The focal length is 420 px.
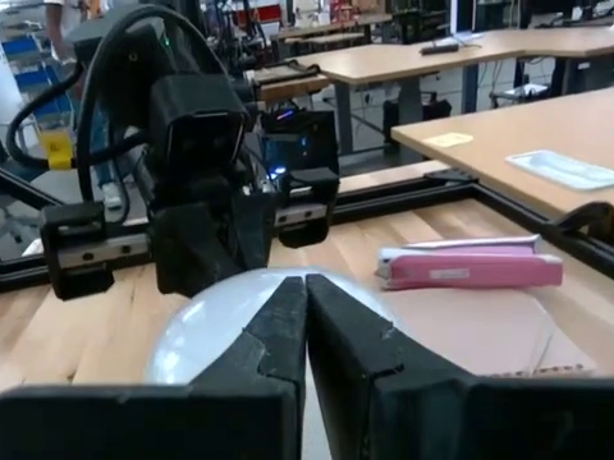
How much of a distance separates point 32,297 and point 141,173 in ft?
1.269

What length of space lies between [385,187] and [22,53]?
413.6cm

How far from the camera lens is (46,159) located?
206mm

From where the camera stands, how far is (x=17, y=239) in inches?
91.05

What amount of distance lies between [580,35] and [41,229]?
3030 millimetres

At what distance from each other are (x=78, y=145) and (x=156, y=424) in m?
0.203

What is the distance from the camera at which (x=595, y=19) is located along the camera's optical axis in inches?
118.84

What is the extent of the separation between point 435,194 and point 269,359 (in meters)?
0.591

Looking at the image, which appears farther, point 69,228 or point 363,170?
point 363,170

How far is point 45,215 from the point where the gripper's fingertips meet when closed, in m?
0.160

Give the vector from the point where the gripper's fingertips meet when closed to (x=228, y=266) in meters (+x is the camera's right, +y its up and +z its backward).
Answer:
(-0.040, 0.000, -0.100)

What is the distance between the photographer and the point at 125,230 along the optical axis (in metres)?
0.225

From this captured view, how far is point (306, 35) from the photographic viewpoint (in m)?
3.600

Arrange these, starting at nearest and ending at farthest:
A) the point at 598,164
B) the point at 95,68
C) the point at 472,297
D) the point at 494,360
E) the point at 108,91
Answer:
1. the point at 95,68
2. the point at 108,91
3. the point at 494,360
4. the point at 472,297
5. the point at 598,164

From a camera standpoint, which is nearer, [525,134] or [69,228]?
[69,228]

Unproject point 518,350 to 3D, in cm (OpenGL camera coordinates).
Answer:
(16.3, -9.4, -33.9)

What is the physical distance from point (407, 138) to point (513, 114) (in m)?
0.277

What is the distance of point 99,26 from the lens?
23.5cm

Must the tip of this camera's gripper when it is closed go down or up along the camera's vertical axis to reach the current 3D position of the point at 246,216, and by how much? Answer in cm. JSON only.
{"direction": "up", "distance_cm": 2.6}

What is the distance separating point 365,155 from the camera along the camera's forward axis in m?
3.046

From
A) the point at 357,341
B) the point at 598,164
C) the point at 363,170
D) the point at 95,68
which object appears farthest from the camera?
the point at 363,170

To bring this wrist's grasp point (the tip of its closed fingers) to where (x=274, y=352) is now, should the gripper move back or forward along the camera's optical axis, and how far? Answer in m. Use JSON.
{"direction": "back", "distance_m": 0.044}

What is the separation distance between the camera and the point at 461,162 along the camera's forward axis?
795 mm

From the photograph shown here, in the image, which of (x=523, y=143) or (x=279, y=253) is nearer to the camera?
(x=279, y=253)

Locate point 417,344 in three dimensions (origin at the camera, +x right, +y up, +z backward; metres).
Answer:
(0.018, -0.019, -0.071)

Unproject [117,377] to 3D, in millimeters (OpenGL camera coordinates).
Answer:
(-174, -136, -366)

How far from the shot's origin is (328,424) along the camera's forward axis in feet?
0.285
